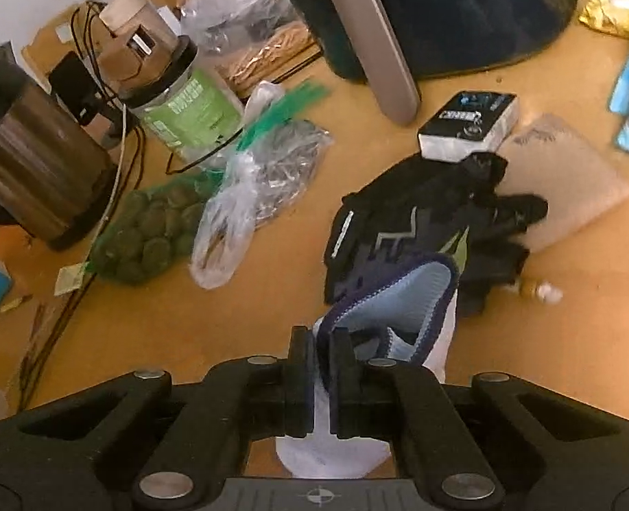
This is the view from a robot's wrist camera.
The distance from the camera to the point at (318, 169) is 16.9 in.
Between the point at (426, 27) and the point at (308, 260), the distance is 7.7 in.
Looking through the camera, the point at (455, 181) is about 12.0 in away.
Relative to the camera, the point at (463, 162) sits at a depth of 11.8 in.
